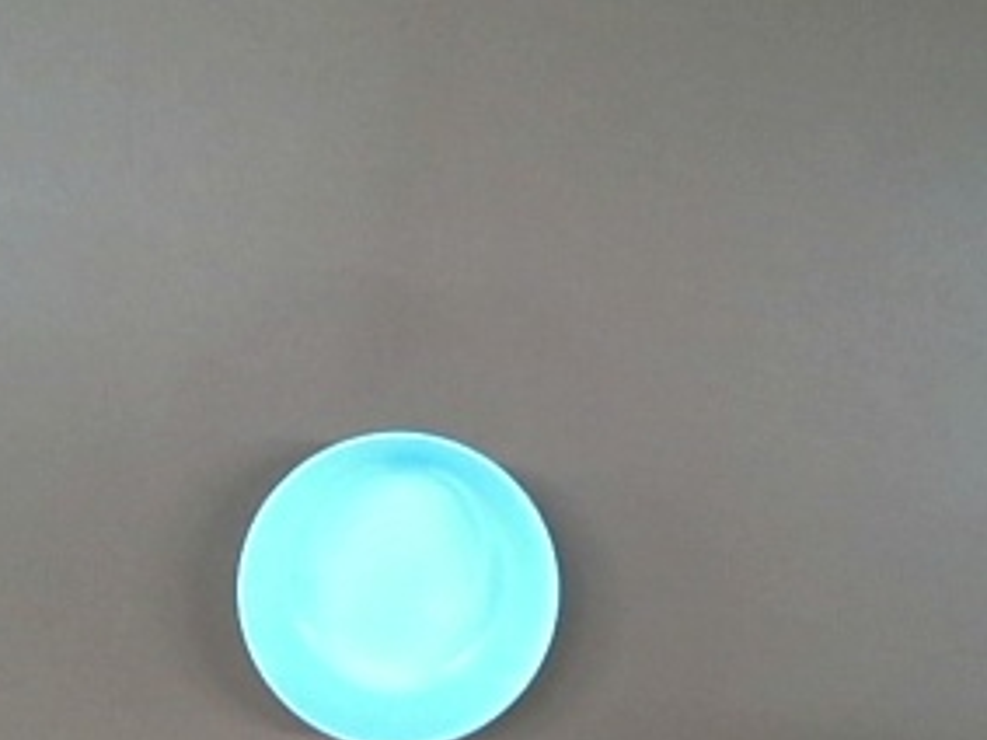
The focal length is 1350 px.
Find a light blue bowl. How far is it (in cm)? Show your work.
Location: (399, 567)
Opposite edges: (238, 591), (556, 591)
Size in the image = 556 − 238 = 318 px
Actual size ≈ 12.1 cm
Depth = focal length × actual size ÷ size in the image = 1350 × 12.1 ÷ 318 = 51.4 cm
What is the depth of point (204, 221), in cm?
53.2
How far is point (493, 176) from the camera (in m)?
0.528
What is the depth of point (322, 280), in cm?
53.4
